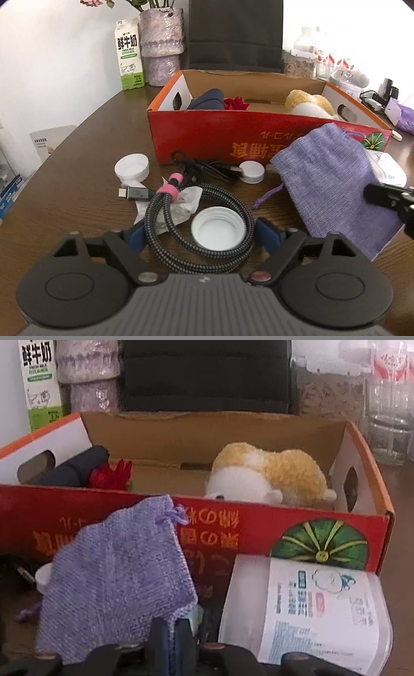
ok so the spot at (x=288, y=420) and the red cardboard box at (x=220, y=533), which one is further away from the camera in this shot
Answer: The spot at (x=288, y=420) lies farther out.
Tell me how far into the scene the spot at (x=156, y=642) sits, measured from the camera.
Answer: Roughly 104 mm.
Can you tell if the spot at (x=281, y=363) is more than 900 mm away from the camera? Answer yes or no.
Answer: No
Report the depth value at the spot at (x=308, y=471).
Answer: About 327 mm from the camera.
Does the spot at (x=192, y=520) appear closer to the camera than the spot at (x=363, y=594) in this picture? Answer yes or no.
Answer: No
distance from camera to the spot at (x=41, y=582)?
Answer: Somewhere near 245 mm.
